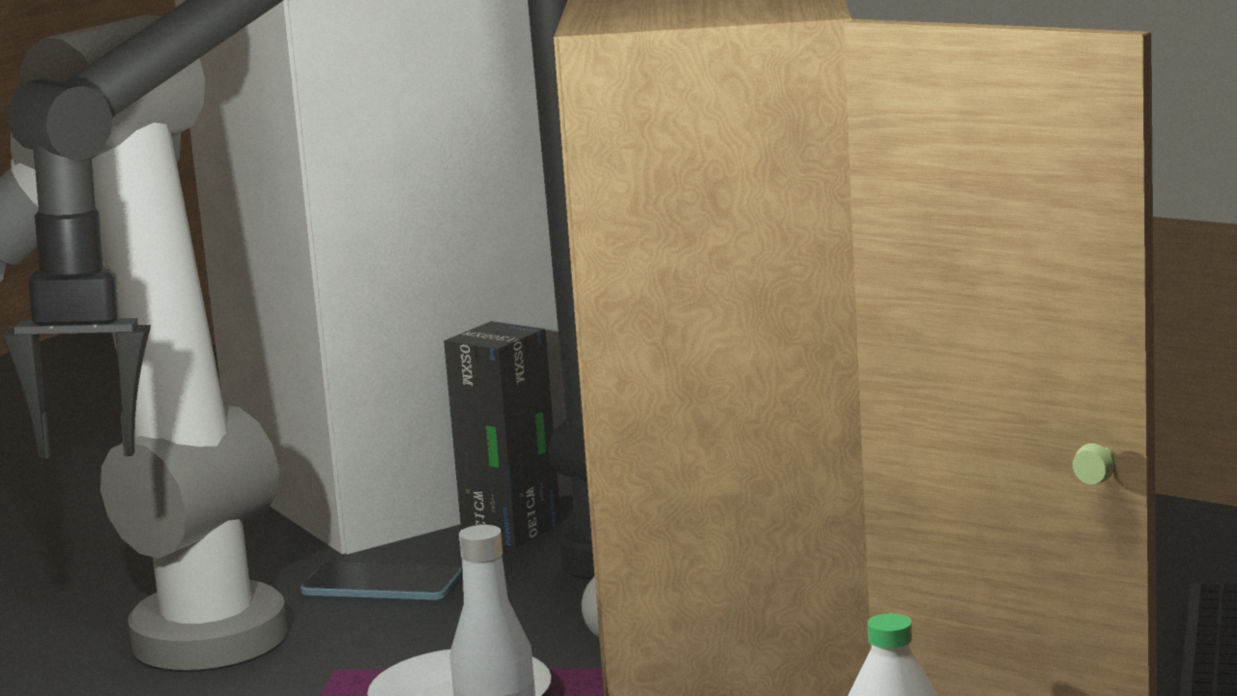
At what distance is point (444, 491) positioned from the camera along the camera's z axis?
249.4cm

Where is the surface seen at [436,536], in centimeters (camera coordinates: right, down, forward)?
(-17.9, 18.5, 248.4)

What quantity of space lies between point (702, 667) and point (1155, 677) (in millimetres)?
341

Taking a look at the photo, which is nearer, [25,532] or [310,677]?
[310,677]

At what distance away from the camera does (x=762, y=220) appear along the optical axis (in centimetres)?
179.8

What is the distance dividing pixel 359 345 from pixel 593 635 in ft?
1.281

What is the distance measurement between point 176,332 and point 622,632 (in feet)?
1.687

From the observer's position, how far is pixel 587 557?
2336 millimetres

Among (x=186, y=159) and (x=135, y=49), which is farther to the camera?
(x=186, y=159)

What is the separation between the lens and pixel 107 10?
518.6 cm

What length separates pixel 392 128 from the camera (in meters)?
2.381

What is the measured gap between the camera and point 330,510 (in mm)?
2459

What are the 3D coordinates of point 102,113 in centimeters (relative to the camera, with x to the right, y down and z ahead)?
(-39.0, -17.7, 191.2)

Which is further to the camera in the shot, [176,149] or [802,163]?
[176,149]

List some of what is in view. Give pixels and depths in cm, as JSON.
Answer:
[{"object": "phone", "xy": [382, 581], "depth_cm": 235.5}]

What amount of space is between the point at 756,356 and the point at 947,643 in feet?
0.824

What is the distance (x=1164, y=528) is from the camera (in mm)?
2372

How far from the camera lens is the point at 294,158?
2.355 metres
